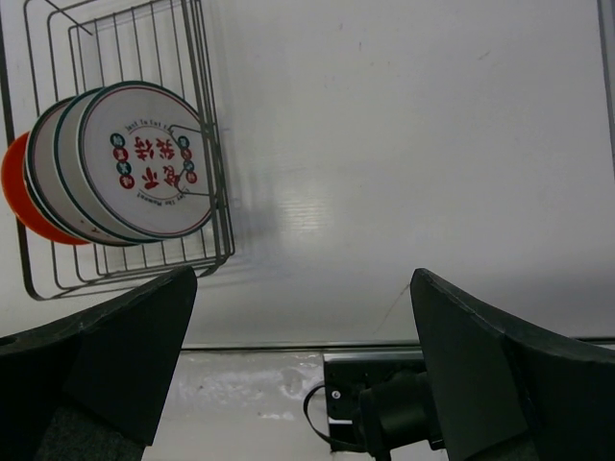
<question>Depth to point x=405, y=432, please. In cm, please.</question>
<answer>30.8</answer>
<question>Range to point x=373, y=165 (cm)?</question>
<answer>46.2</answer>
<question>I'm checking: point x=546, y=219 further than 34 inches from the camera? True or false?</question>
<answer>False.</answer>
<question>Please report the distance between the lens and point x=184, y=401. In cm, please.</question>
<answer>50.7</answer>
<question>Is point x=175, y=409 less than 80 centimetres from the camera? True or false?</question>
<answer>True.</answer>
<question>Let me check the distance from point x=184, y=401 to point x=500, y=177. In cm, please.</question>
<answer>49.4</answer>
